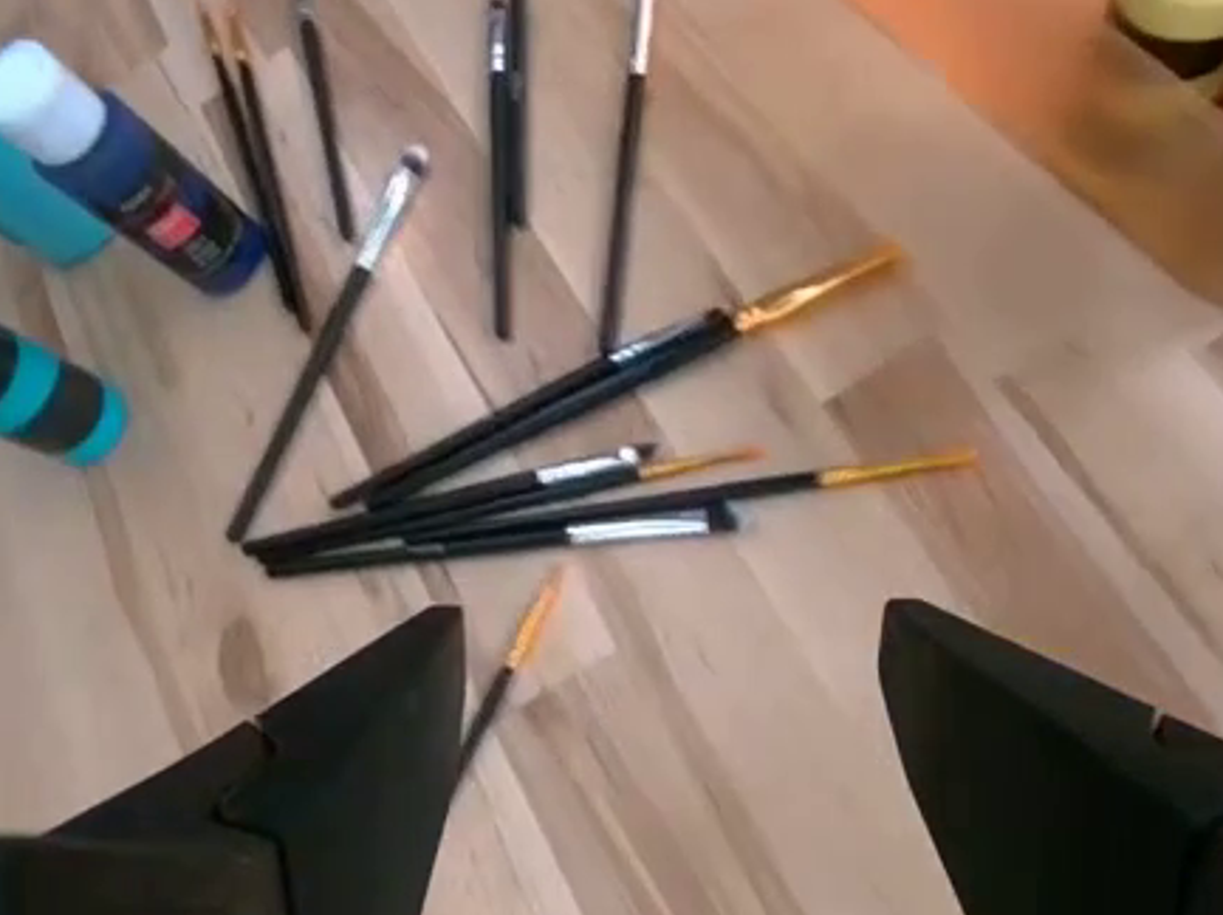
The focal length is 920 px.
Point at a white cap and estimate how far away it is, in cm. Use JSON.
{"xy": [35, 100], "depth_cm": 25.1}
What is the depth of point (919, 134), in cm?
28.9
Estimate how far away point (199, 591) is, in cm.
30.5
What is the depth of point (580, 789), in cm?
25.7
